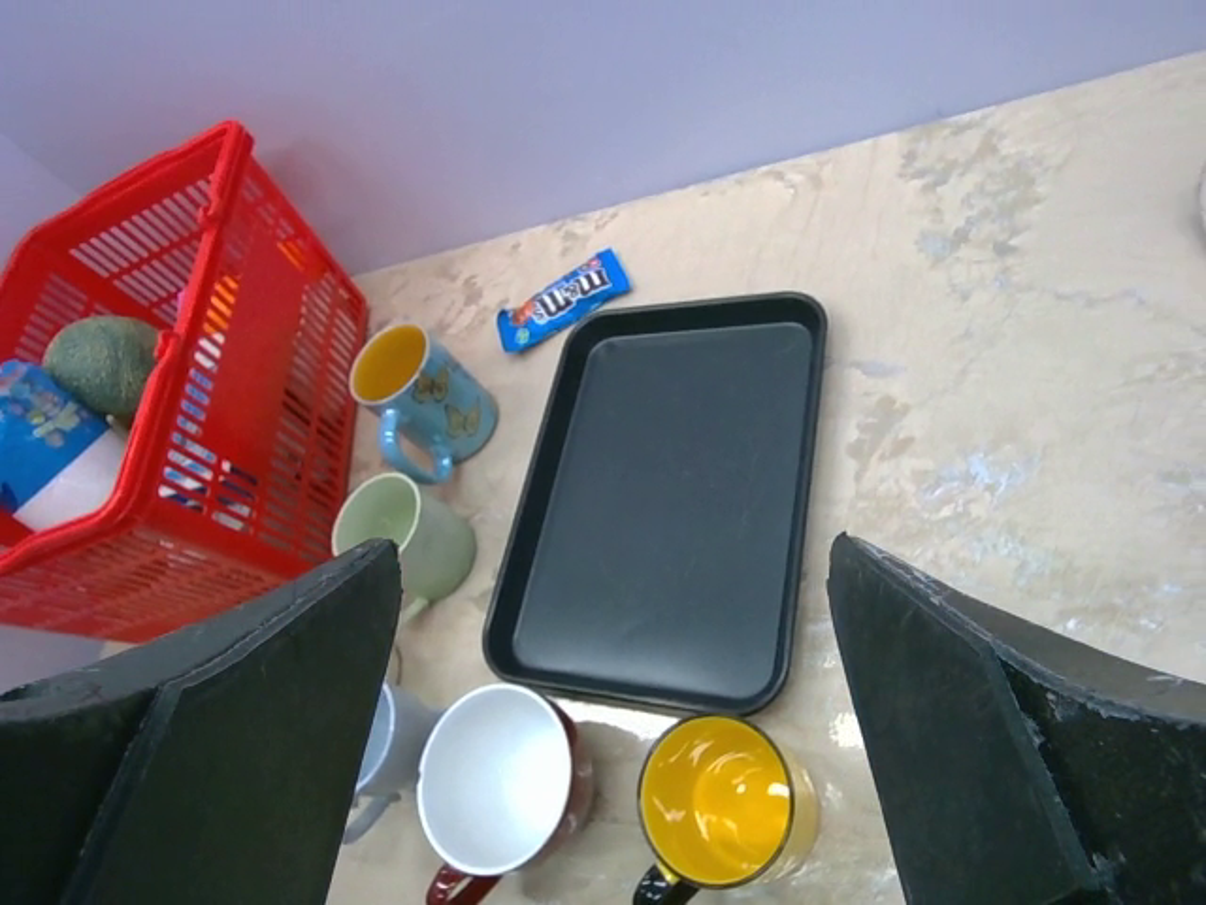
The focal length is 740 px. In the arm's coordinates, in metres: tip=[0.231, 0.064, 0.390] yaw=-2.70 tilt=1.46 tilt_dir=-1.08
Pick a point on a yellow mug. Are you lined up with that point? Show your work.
Yellow mug: pixel (730, 809)
Where the gripper would land if lowered vertically: (882, 809)
Error right in the picture: about -0.085 m
Error up in the picture: about 0.002 m
Picture right, in the arm's axes = (cos(yaw), sin(yaw)) = (cos(-2.70), sin(-2.70)) = (-0.904, -0.427)
Picture up, in the arm's axes = (-sin(yaw), cos(yaw)) = (0.427, -0.904)
Move = error right * picture right + error up * picture up = -0.085 * (-0.904, -0.427) + 0.002 * (0.427, -0.904) = (0.078, 0.034) m
Goal = tip + move = (0.231, 0.064) + (0.078, 0.034) = (0.309, 0.098) m
Length of the move = sqrt(0.078^2 + 0.034^2) = 0.085 m
Lined up (within 0.02 m)? 0.085 >= 0.02, so no
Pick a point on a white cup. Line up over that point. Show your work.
White cup: pixel (404, 724)
Where the gripper would land if lowered vertically: (882, 809)
Error right in the picture: about -0.289 m
Error up in the picture: about 0.058 m
Picture right, in the arm's axes = (cos(yaw), sin(yaw)) = (cos(-2.70), sin(-2.70)) = (-0.904, -0.427)
Picture up, in the arm's axes = (-sin(yaw), cos(yaw)) = (0.427, -0.904)
Move = error right * picture right + error up * picture up = -0.289 * (-0.904, -0.427) + 0.058 * (0.427, -0.904) = (0.286, 0.071) m
Goal = tip + move = (0.231, 0.064) + (0.286, 0.071) = (0.517, 0.135) m
Length of the move = sqrt(0.286^2 + 0.071^2) = 0.295 m
Lined up already (within 0.02 m)? 0.295 >= 0.02, so no
